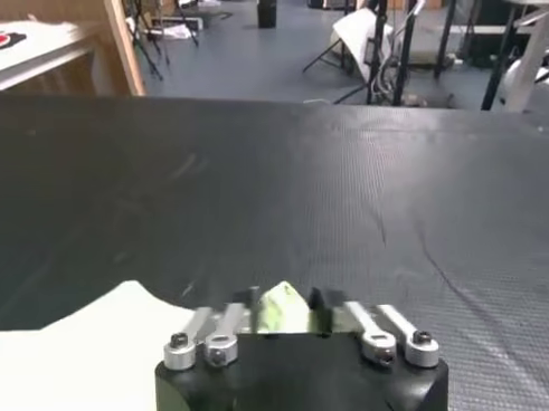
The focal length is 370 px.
Find out if pixel 456,203 is farther than 9 inches from the camera
Yes or no?
Yes
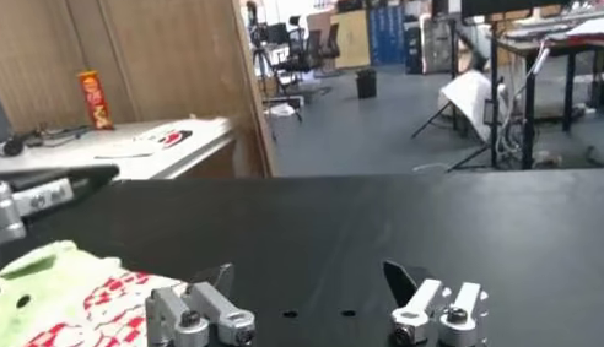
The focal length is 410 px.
Find out if pixel 183,91 is farther than 100 inches from the camera
Yes or no?
No
